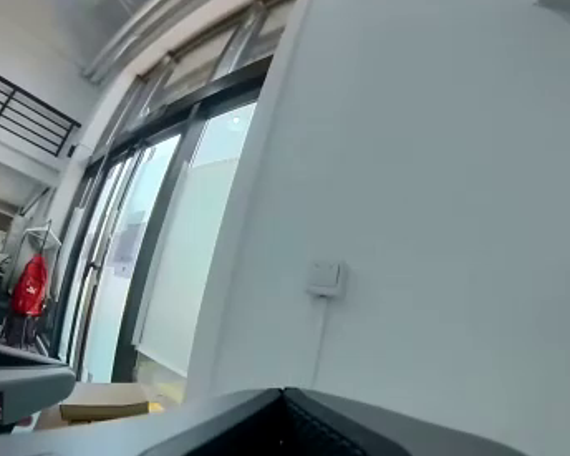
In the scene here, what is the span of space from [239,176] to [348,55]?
624 millimetres

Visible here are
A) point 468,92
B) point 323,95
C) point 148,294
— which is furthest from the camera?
point 148,294

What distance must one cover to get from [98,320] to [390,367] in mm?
2160

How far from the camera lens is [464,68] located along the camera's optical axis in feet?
2.00

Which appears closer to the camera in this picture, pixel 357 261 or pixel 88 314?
pixel 357 261

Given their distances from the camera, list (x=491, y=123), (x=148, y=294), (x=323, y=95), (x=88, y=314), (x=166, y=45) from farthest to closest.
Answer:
(x=166, y=45) → (x=88, y=314) → (x=148, y=294) → (x=323, y=95) → (x=491, y=123)

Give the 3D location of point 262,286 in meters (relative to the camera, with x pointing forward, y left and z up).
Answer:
(0.652, 0.060, -0.154)

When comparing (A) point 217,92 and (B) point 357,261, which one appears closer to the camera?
(B) point 357,261

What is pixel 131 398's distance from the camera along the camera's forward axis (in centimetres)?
58.1

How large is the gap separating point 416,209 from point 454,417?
43.9cm

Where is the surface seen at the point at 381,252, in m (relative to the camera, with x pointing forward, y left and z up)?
(0.538, -0.217, -0.052)

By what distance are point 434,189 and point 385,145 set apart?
0.19m

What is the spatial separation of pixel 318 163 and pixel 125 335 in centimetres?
150.7

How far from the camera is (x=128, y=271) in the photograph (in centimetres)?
162.9

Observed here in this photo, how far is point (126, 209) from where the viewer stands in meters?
2.01

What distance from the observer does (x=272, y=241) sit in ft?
2.27

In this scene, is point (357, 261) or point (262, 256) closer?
point (357, 261)

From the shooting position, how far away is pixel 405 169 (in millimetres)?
586

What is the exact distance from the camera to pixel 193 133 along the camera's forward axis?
6.017 ft

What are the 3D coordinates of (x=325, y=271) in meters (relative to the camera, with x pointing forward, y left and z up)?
(0.553, -0.092, -0.096)

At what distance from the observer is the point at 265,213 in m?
0.74

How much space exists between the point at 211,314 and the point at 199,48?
12.233 ft

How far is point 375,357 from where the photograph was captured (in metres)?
0.45
